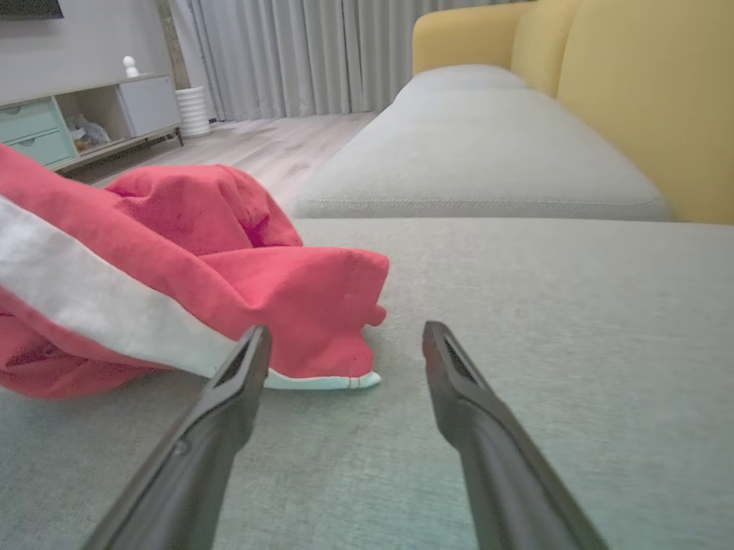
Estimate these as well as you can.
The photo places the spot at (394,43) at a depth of 330 cm.
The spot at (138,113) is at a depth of 242 cm.
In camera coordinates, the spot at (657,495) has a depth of 14 cm.
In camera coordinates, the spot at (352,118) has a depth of 327 cm.
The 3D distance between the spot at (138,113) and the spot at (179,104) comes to 54 cm.
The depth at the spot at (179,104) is 289 cm.
